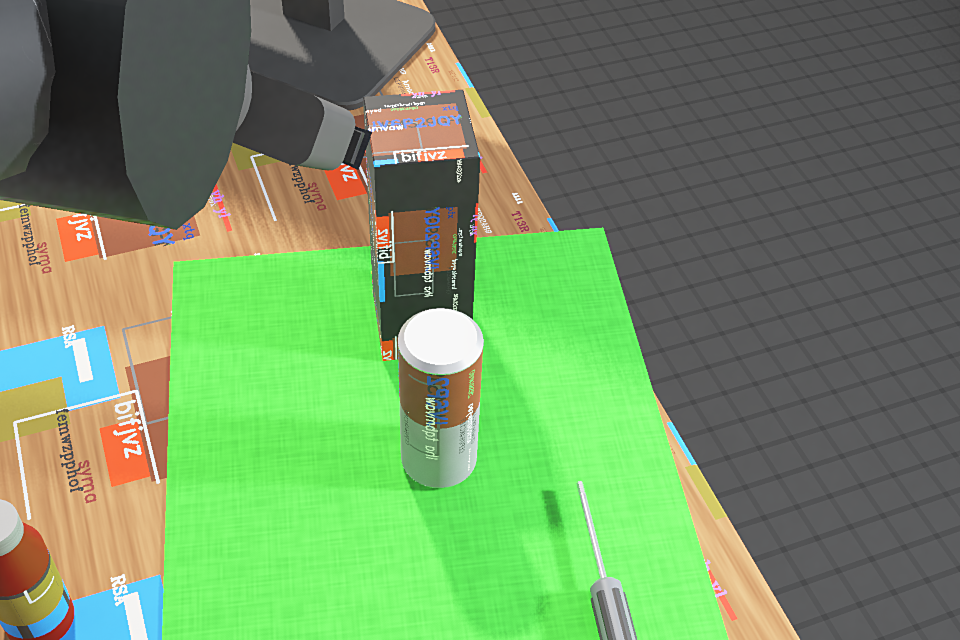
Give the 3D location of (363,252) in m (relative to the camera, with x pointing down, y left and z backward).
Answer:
(-0.055, 0.095, -0.961)

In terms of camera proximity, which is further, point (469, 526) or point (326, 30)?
point (326, 30)

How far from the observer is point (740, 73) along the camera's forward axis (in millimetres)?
2555

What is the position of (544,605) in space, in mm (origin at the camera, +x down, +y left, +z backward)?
(184, -41, -760)

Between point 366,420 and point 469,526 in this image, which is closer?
point 469,526

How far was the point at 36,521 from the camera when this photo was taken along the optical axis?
789mm

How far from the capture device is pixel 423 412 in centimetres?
74.8

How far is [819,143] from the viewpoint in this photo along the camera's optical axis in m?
2.411

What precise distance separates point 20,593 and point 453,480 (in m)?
0.281

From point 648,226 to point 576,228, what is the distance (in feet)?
0.451

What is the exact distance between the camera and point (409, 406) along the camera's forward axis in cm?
75.4

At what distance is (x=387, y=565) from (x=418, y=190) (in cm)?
24.6

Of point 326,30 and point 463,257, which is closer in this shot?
point 463,257

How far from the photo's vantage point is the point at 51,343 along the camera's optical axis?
889 mm

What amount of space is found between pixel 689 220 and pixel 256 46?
1282 millimetres

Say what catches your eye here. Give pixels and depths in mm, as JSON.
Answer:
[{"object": "can", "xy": [439, 396], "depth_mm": 733}]

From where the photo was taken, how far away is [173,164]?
12.84 inches

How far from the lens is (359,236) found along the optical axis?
0.975m
